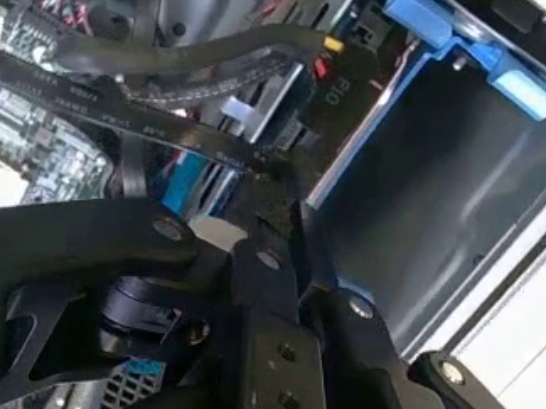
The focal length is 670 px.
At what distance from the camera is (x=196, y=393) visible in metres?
0.086

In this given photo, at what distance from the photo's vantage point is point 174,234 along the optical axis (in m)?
0.109

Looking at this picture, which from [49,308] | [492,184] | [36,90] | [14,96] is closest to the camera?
[49,308]

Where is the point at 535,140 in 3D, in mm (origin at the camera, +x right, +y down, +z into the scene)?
(76, -18, 197)

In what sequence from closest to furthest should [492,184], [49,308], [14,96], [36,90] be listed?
1. [49,308]
2. [36,90]
3. [492,184]
4. [14,96]

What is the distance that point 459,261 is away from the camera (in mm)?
196

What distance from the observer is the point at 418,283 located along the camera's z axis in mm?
208

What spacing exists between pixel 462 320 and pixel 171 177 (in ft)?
0.355

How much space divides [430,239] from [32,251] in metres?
0.155

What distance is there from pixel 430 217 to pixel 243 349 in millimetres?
150

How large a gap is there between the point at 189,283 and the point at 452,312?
0.096 m

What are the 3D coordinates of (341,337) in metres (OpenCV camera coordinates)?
(0.012, 0.023, 0.112)

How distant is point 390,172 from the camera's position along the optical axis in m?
0.270

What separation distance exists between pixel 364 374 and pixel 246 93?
13.4cm

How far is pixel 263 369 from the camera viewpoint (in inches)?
3.34

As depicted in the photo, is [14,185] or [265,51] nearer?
[265,51]

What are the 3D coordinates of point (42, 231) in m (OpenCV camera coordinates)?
(-0.032, 0.004, 0.092)

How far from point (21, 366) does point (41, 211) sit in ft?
0.073

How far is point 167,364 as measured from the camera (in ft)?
0.358

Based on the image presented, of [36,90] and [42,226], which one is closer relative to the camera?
[42,226]

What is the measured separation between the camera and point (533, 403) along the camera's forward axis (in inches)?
15.55

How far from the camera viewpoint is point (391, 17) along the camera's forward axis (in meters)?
0.158
